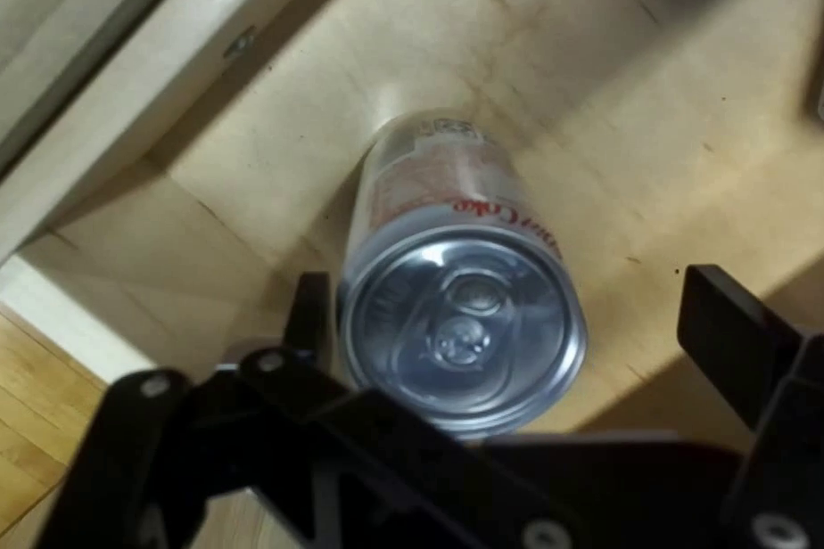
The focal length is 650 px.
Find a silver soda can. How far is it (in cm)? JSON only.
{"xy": [459, 305], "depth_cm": 14.8}
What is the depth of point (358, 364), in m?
0.152
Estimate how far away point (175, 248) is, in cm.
21.1
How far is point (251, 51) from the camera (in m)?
0.218
